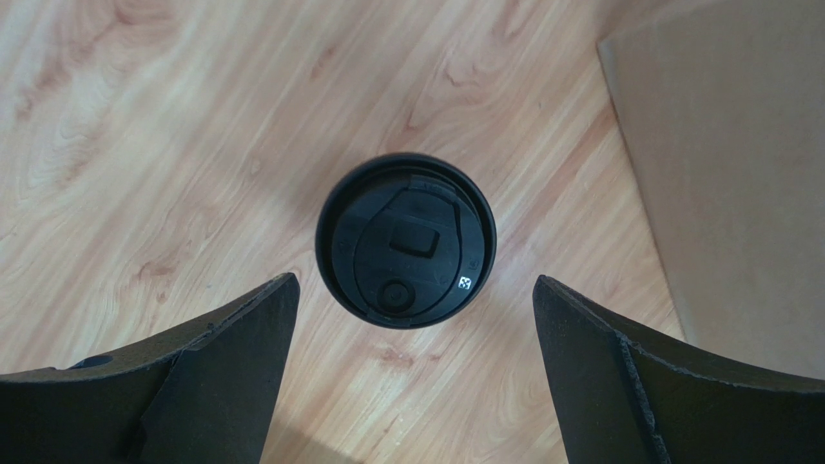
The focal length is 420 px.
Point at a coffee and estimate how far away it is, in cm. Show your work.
Location: (407, 240)
Opposite edges: (316, 241), (495, 241)
Size in pixels = 495 - 316 = 179 px
Real size ~ 8.7 cm
Depth = focal length * real size / size in pixels = 420 * 8.7 / 179 = 20.4 cm
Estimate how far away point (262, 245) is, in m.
0.29
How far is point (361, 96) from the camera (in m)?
0.27
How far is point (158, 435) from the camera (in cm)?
7.0
